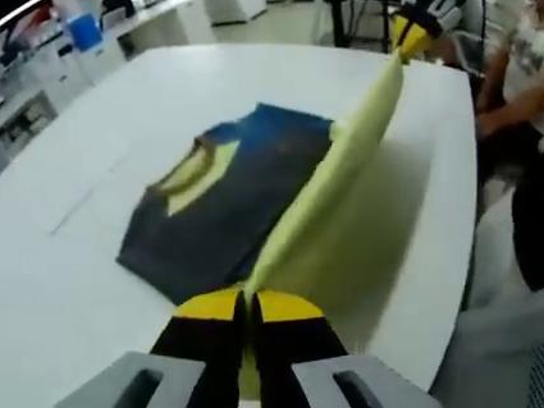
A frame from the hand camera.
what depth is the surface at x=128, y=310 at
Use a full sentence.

In this image, the depth of the surface at x=128, y=310 is roughly 272mm.

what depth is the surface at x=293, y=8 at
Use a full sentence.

In this image, the depth of the surface at x=293, y=8 is roughly 3689mm.

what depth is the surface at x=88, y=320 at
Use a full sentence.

In this image, the depth of the surface at x=88, y=320 is roughly 265mm.

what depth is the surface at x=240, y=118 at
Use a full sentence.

In this image, the depth of the surface at x=240, y=118 is roughly 469mm.

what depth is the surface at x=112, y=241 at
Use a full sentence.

In this image, the depth of the surface at x=112, y=241 is roughly 342mm.

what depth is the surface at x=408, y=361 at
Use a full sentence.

In this image, the depth of the surface at x=408, y=361 is roughly 199mm.

